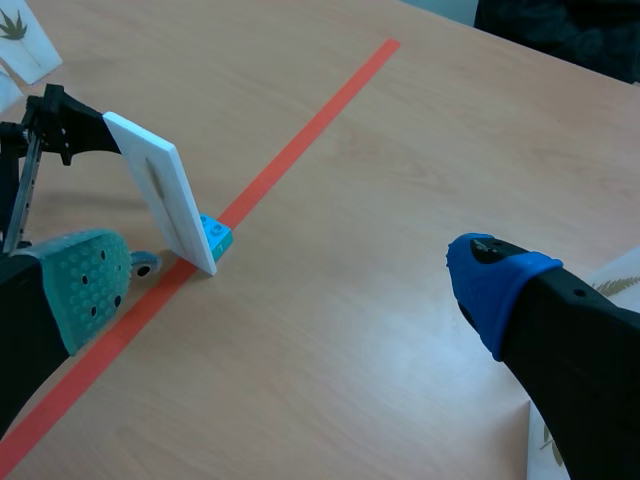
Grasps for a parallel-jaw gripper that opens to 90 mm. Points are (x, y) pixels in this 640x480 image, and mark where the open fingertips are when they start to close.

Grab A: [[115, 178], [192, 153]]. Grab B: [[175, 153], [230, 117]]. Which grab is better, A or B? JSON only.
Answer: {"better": "A", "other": "misses"}

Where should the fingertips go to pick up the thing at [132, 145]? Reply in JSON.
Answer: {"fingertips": [[125, 192], [179, 142]]}

